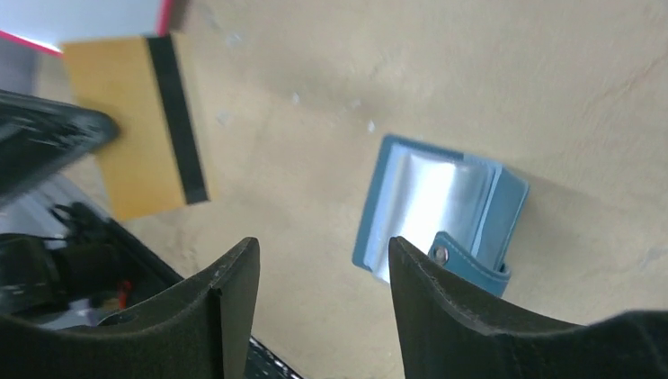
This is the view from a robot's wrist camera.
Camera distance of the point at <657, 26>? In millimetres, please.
208 millimetres
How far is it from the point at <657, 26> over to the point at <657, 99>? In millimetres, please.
37 millimetres
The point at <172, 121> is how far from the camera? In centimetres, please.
19.0 centimetres
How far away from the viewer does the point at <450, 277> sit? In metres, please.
0.100 metres
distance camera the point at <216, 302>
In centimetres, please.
8.9 centimetres
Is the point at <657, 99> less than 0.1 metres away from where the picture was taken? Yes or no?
No
